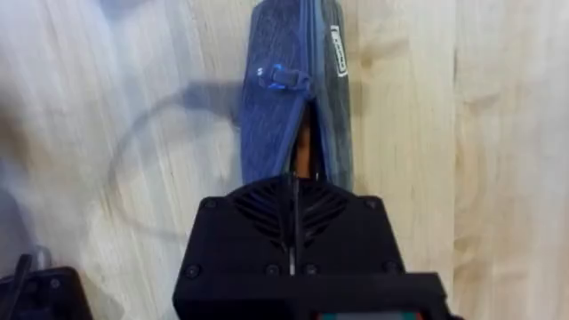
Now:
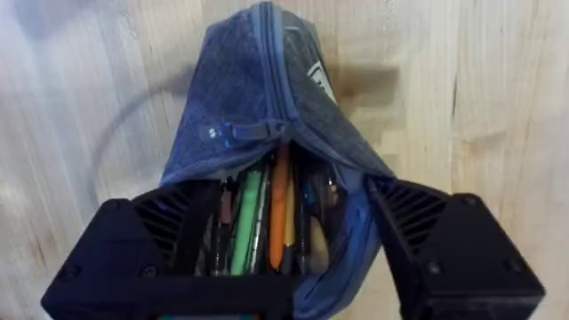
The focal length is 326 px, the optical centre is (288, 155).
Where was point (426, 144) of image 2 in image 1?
[433, 105]
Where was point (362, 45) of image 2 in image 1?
[378, 21]
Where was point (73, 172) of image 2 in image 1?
[138, 132]
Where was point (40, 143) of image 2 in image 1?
[112, 107]
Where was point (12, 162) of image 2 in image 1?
[89, 124]
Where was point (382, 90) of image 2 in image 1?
[395, 58]
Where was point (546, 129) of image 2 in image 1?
[533, 91]
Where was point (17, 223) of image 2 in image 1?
[89, 178]
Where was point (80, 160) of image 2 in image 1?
[145, 122]
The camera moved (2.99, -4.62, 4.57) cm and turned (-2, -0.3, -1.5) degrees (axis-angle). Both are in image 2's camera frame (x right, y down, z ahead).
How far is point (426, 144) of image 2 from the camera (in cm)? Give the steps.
In image 1: (433, 105)
Lens distortion: small
Without the rotation = (433, 105) rotated by (2, 0.3, 1.5) degrees = (437, 97)
Disparity in y = 97 - 144 = -47 px
Pixels from centre = 97 - 155 = -58 px
Depth = (focal length × move down - pixels from centre × move ahead) / disparity = (326 × (-4.62) - (-58) × 4.57) / (-47) = (-1506.12 - (-265.06)) / (-47) = -1241.06 / (-47) = 26.4 cm
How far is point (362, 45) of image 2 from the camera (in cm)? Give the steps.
In image 1: (378, 21)
Lens distortion: small
Without the rotation = (378, 21) rotated by (2, 0.3, 1.5) degrees = (385, 10)
Disparity in y = 10 - 45 = -35 px
Pixels from centre = 10 - 155 = -145 px
Depth = (focal length × move down - pixels from centre × move ahead) / disparity = (326 × (-4.62) - (-145) × 4.57) / (-35) = (-1506.12 - (-662.65)) / (-35) = -843.47 / (-35) = 24.1 cm
